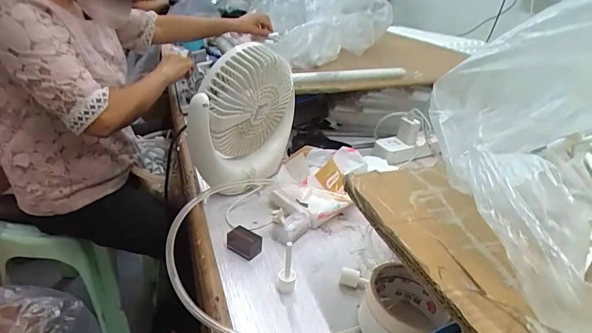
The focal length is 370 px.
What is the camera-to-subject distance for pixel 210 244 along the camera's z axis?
45.9cm

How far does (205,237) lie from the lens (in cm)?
46.5

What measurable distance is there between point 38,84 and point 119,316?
0.669 m

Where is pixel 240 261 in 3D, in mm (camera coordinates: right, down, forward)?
(-67, 115, 450)

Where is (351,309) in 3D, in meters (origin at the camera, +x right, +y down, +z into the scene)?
(0.059, 0.153, 0.399)

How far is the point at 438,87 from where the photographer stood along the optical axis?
342mm

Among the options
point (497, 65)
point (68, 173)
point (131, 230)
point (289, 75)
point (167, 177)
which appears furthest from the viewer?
point (167, 177)

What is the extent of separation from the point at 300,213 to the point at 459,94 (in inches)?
9.84

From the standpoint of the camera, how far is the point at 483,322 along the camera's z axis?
21.3 cm

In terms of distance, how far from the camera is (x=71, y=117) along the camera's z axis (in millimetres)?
659

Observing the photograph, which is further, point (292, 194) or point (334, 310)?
point (292, 194)

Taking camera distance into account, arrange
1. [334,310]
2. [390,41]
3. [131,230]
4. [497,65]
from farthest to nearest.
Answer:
1. [390,41]
2. [131,230]
3. [334,310]
4. [497,65]

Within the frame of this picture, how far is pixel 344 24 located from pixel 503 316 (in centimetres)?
74.6

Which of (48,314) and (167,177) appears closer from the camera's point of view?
(48,314)

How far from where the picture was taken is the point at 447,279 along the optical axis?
0.798 ft

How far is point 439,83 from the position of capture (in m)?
0.341

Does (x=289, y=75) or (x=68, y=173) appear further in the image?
(x=68, y=173)

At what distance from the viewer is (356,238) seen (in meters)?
0.511

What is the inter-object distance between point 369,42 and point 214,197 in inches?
22.38

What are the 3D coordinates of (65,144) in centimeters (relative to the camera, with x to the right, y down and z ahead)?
(-48.2, -4.6, 77.9)

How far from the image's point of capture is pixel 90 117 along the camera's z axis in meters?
0.662

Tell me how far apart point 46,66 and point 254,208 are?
17.05 inches

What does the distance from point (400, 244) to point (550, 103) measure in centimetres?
19.1
